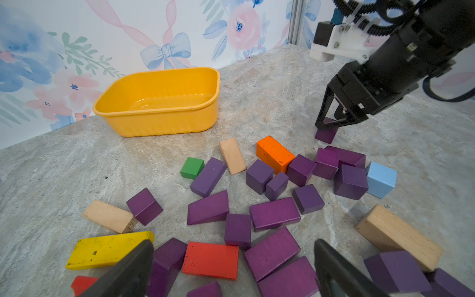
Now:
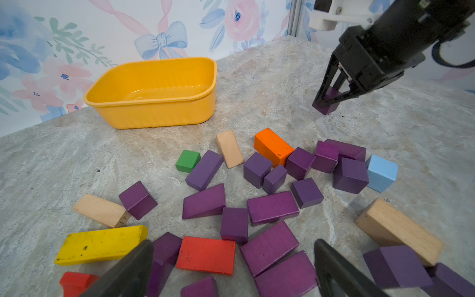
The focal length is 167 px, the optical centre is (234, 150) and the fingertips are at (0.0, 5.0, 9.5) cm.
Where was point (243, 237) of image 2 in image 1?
[246, 243]
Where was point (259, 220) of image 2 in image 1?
[262, 226]
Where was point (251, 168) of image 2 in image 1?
[254, 175]
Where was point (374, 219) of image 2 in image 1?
[374, 225]
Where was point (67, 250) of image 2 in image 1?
[77, 255]
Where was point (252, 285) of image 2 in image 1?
[256, 289]
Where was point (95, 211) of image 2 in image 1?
[103, 217]
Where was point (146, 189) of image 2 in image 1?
[153, 195]
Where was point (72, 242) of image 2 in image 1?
[82, 247]
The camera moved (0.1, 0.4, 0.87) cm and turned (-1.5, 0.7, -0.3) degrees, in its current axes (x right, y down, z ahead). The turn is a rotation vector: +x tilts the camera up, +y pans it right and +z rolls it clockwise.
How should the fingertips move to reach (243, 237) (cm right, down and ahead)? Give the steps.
In image 1: (246, 243)
Lens distortion: small
Without the rotation = (246, 243) rotated by (1.5, -0.7, 0.3) degrees = (243, 237)
Parallax in x = 243 - 243 = 0 px, too small to triangulate
Depth by eye ≈ 17.6 cm
Right of the camera ≈ 0.9 cm
Down from the camera ≈ 8.6 cm
From the fingertips = (right, down, depth) - fingertips = (0.9, 8.6, 17.6) - (0.0, 5.0, 9.5) = (0.9, 3.6, 8.1) cm
Would the fingertips close on that exact spot? no
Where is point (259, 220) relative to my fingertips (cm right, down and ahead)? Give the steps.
In image 1: (262, 226)
Lens distortion: small
Without the rotation = (262, 226) rotated by (1.5, -0.7, 0.3) degrees = (259, 221)
Parallax in y = 221 - 220 = 1 px, too small to triangulate
Depth by eye ≈ 19.6 cm
Right of the camera ≈ 3.0 cm
Down from the camera ≈ 7.7 cm
From the fingertips = (right, down, depth) - fingertips = (3.0, 7.7, 19.6) - (0.0, 5.0, 9.5) = (3.0, 2.7, 10.1) cm
Would the fingertips close on that exact spot? no
